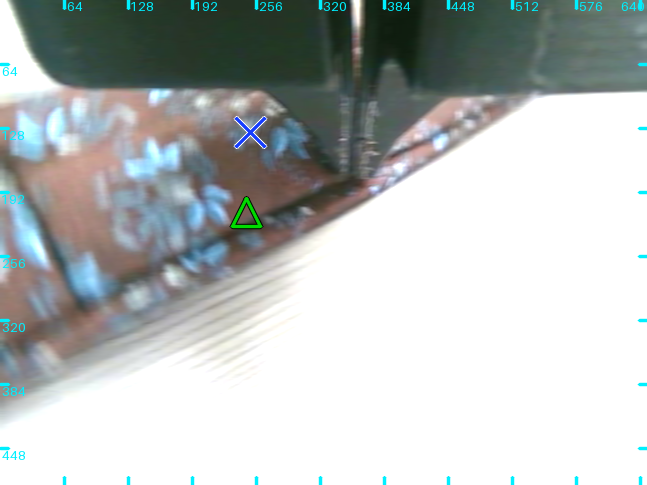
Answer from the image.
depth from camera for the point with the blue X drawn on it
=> 5.3 inches
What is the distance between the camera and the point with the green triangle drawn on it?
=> 5.1 inches
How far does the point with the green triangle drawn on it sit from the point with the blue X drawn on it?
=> 0.9 inches
